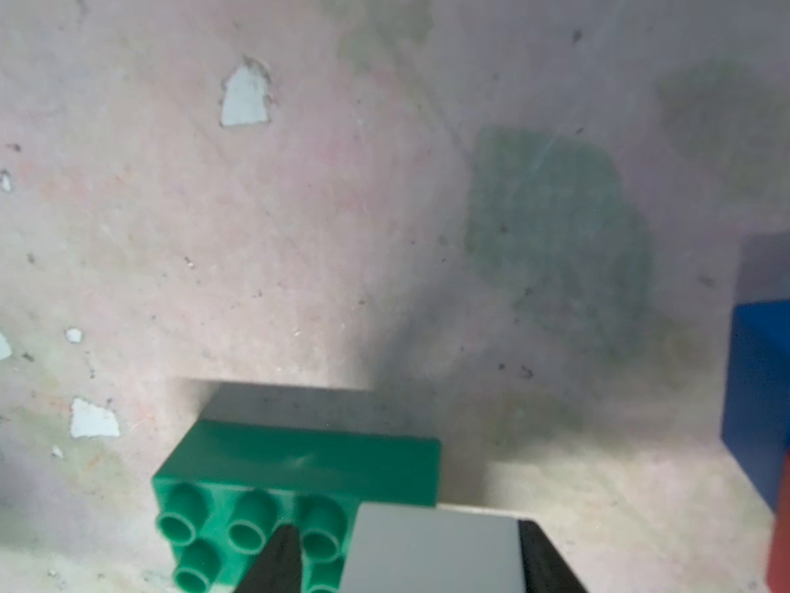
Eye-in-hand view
Query: Tell me how much farther the gripper must advance to line up with the green brick.
Result: 1.1 centimetres
Query: For alignment with the green brick, is a left correction of the hand required?
Result: yes
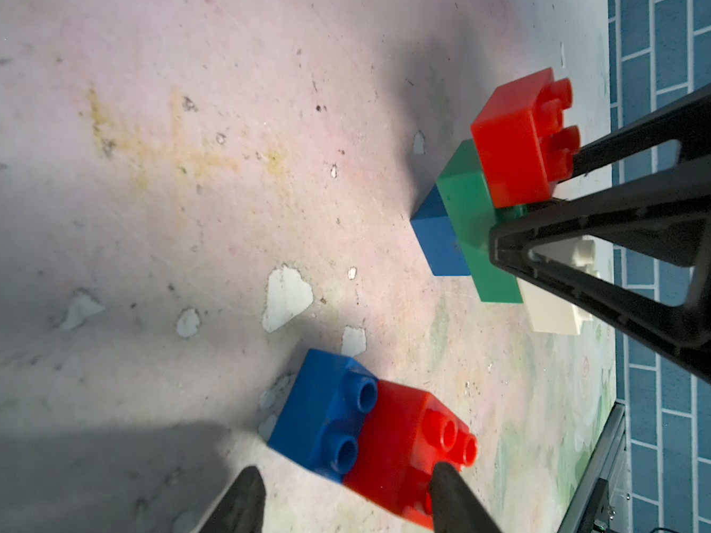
Query: Tell me how much farther the gripper must advance to line up with the green brick at x=461, y=181.
Result: 6.7 centimetres
Query: For alignment with the green brick at x=461, y=181, is a left correction of the hand required?
Result: no
